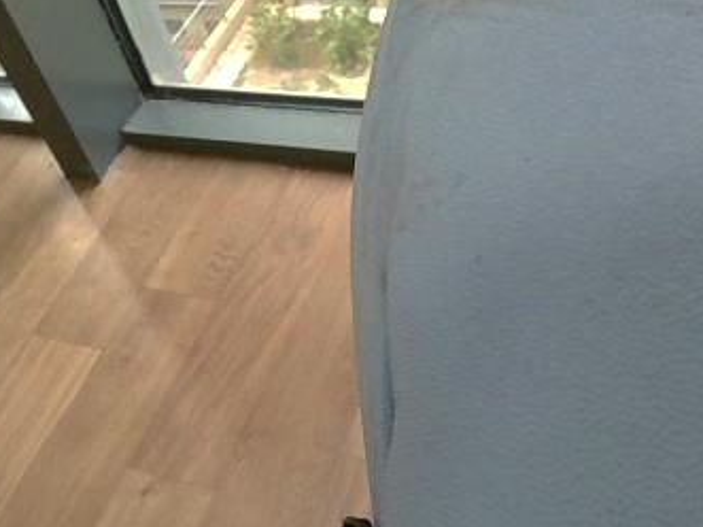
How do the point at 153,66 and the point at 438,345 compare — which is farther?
the point at 153,66

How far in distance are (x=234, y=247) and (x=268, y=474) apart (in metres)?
0.337

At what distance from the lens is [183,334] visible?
3.148 ft

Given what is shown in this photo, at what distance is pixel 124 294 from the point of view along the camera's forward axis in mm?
1026

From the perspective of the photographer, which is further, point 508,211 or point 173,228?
point 173,228

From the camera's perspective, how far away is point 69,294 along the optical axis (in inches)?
41.17

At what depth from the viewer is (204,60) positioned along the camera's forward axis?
1.211 metres

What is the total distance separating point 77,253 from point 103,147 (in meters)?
0.165

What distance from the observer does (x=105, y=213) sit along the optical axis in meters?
1.146

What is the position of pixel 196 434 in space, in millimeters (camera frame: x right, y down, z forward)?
(-160, 176, 853)

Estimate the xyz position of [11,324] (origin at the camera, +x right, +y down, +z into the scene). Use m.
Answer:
(-0.421, 0.075, 1.027)

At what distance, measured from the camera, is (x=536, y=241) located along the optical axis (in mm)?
74

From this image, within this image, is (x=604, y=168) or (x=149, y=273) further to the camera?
(x=149, y=273)

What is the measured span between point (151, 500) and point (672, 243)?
803 mm

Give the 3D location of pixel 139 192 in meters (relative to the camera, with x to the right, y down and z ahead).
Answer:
(-0.291, -0.096, 1.165)

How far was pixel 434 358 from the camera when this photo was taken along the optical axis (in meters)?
0.075

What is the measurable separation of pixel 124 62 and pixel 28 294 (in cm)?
34.8

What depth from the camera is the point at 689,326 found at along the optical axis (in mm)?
67

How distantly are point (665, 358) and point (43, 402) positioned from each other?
37.27 inches

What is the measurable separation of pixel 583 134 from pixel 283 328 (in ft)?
2.847

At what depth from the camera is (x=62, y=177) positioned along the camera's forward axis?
122.5 centimetres
